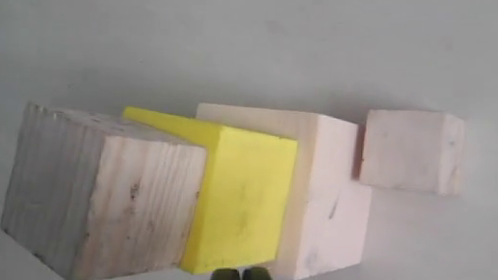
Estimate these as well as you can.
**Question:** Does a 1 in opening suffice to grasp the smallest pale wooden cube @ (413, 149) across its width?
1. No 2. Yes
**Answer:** 1

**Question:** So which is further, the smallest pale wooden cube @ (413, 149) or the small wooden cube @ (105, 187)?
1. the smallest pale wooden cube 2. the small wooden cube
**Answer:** 1

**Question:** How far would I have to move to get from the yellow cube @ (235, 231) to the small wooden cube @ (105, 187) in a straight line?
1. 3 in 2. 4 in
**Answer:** 1

